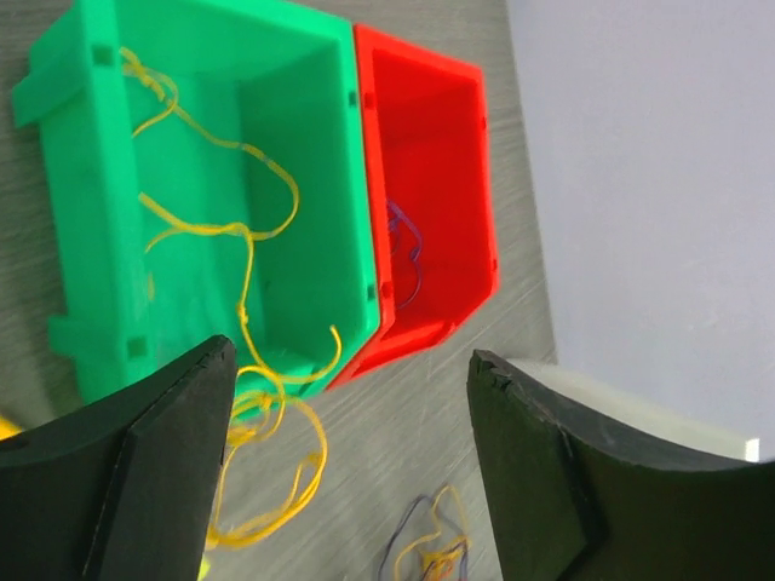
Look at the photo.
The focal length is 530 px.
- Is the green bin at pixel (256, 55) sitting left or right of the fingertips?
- left
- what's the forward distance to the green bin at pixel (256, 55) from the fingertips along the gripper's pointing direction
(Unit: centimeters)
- about 14.5 centimeters
